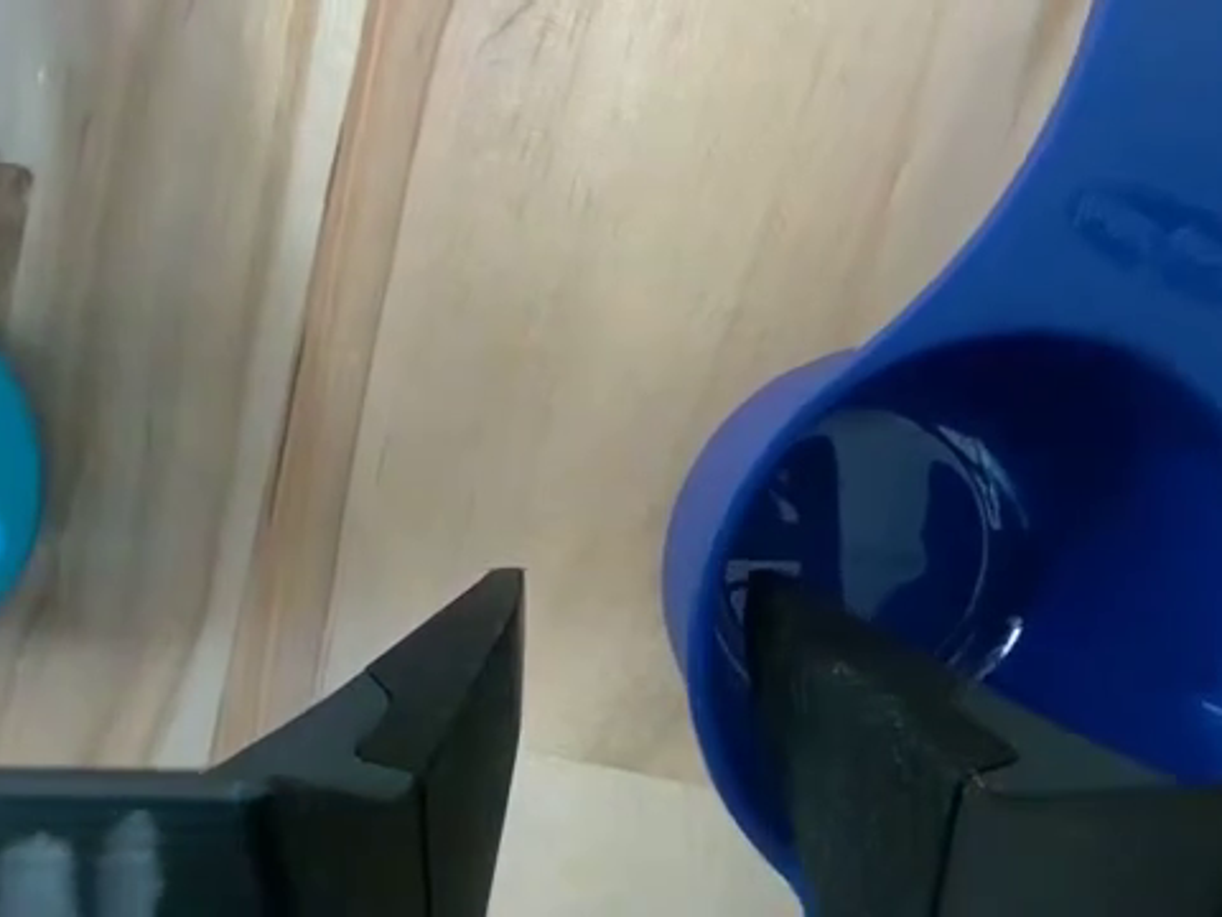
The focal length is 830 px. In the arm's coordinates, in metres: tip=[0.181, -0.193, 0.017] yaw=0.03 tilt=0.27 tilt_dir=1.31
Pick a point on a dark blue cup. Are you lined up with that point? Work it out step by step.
Dark blue cup: at (1019, 472)
Spot straight below the gripper: (614, 557)
Gap right in the image ~ 0.061 m
Gap up in the image ~ 0.016 m
Image right, in the arm's axes = (cos(yaw), sin(yaw)) = (cos(0.03), sin(0.03)) = (1.000, 0.030)
Image up, in the arm's axes = (-sin(yaw), cos(yaw)) = (-0.030, 1.000)
Move = gap right * image right + gap up * image up = 0.061 * (1.000, 0.030) + 0.016 * (-0.030, 1.000) = (0.061, 0.018) m
Target = tip + move = (0.181, -0.193) + (0.061, 0.018) = (0.242, -0.175) m
Distance to move = sqrt(0.061**2 + 0.018**2) = 0.064 m
Lined up (within 0.02 m)? 0.064 >= 0.02, so no
